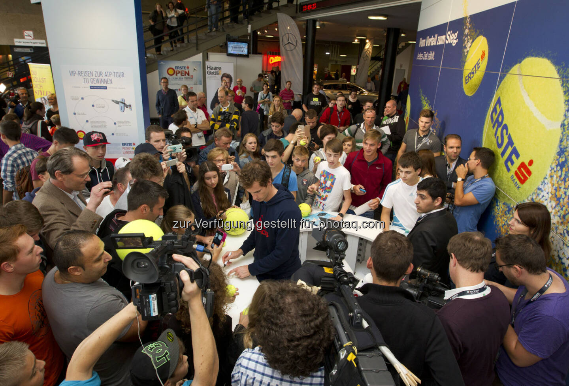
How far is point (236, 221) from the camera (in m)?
3.170
